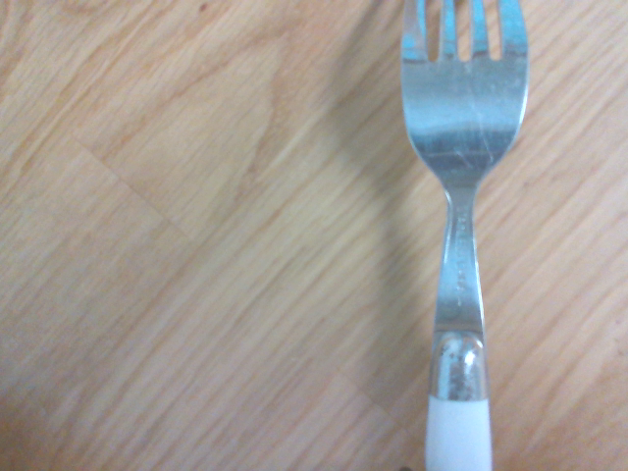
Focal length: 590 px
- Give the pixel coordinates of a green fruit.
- I'd need a view that shows the green fruit, and this one doesn't.
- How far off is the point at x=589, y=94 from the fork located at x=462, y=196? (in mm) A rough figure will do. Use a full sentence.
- A straight line from the fork located at x=462, y=196 to the point at x=589, y=94 would be 43 mm long.
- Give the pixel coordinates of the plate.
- I can't see the plate here.
